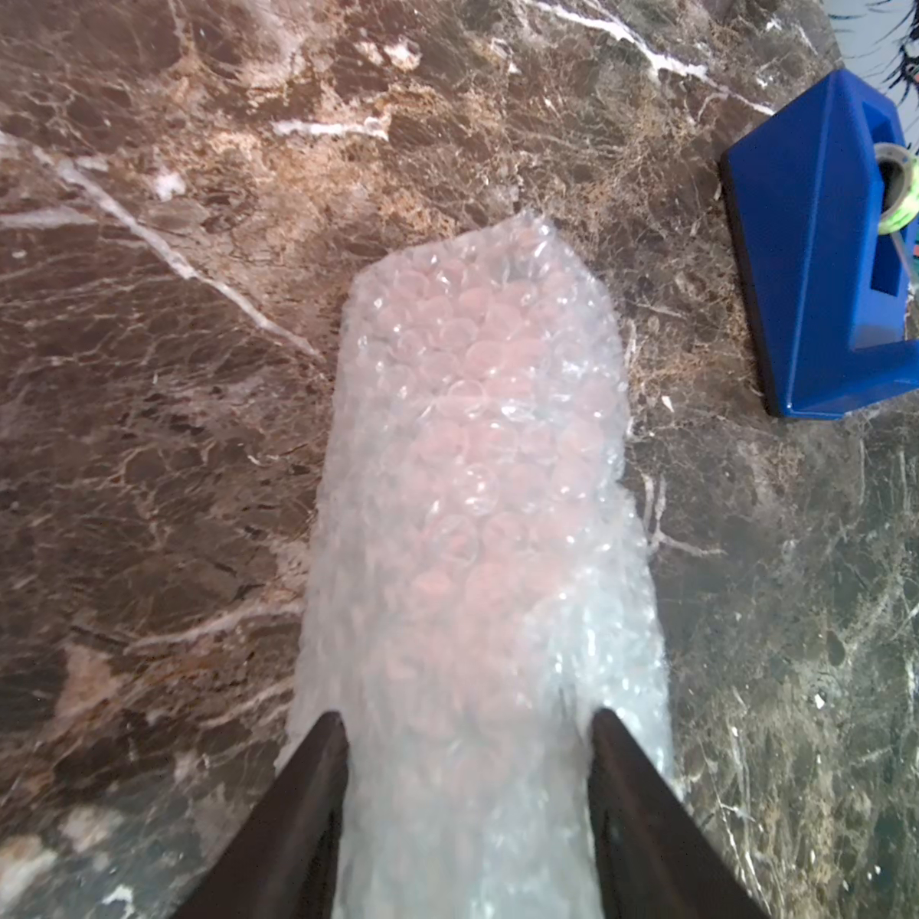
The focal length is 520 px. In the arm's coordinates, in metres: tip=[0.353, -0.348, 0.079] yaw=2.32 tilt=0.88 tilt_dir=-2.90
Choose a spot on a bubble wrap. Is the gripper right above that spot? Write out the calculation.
Bubble wrap: at (458, 831)
Where the gripper would land: (464, 737)
Offset right in the image ≈ -0.008 m
Offset up in the image ≈ -0.009 m
Image right, in the arm's axes = (cos(yaw), sin(yaw)) = (cos(2.32), sin(2.32)) = (-0.681, 0.732)
Image up, in the arm's axes = (-sin(yaw), cos(yaw)) = (-0.732, -0.681)
Move = offset right × image right + offset up × image up = -0.008 × (-0.681, 0.732) + (-0.009) × (-0.732, -0.681) = (0.012, 0.000) m
Goal = tip + move = (0.353, -0.348) + (0.012, 0.000) = (0.365, -0.348) m
Distance to move = √(0.012² + 0.000²) = 0.012 m
Lined up (within 0.02 m)? 0.012 < 0.02, so yes
